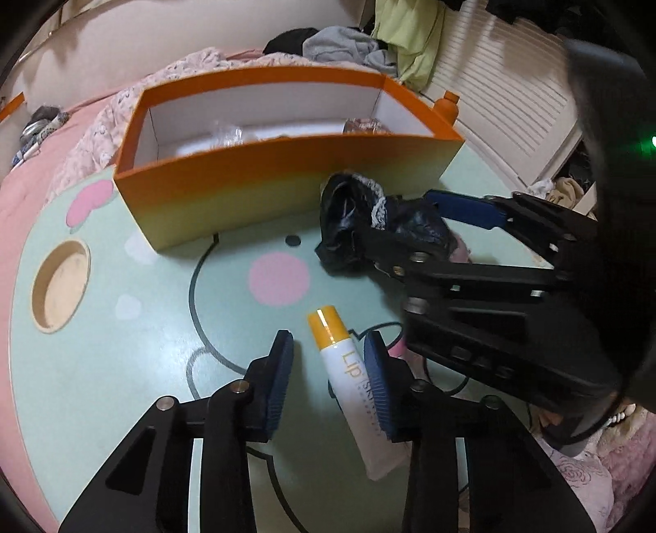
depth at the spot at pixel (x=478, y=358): 2.6 in
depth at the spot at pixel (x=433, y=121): 7.2 in
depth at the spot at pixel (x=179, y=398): 4.1 in
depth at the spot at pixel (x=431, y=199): 6.2 in
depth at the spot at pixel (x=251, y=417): 2.7 in
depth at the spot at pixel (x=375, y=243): 4.8 in
